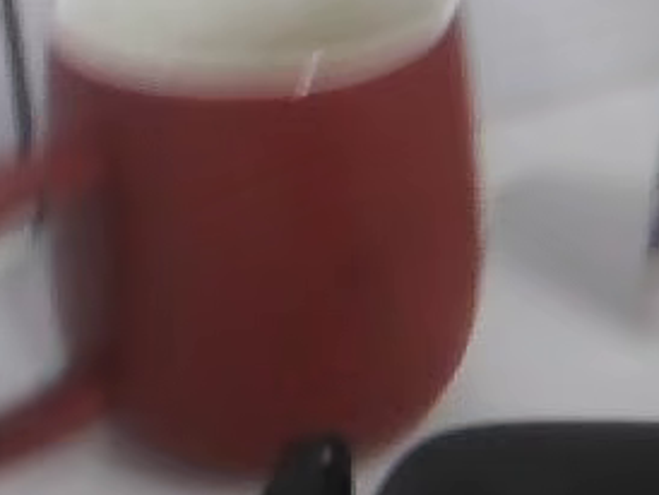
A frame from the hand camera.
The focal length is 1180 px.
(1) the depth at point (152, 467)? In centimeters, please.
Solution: ~23.8 centimeters
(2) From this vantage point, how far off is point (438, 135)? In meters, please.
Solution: ~0.216 meters
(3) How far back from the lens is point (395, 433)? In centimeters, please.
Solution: ~23.5 centimeters
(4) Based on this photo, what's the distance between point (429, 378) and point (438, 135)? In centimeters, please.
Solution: ~5.0 centimeters
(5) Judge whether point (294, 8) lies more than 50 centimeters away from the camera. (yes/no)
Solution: no
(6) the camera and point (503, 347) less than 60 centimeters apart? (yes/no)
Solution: yes
